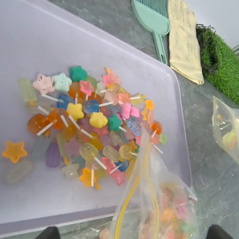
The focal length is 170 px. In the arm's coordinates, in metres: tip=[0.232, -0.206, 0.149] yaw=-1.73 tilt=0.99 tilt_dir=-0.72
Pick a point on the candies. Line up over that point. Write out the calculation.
Candies: at (84, 123)
Going straight down, the gripper lands at: (59, 218)
Offset right in the image ≈ 0.012 m
Offset up in the image ≈ 0.105 m
Image right, in the arm's axes = (cos(yaw), sin(yaw)) = (cos(-1.73), sin(-1.73)) = (-0.159, -0.987)
Image up, in the arm's axes = (-sin(yaw), cos(yaw)) = (0.987, -0.159)
Move = offset right × image right + offset up × image up = 0.012 × (-0.159, -0.987) + 0.105 × (0.987, -0.159) = (0.102, -0.029) m
New position = tip + move = (0.232, -0.206) + (0.102, -0.029) = (0.334, -0.235) m
Distance to move = √(0.102² + (-0.029)²) = 0.106 m
Lined up before moving (within 0.02 m)? 0.106 ≥ 0.02, so no
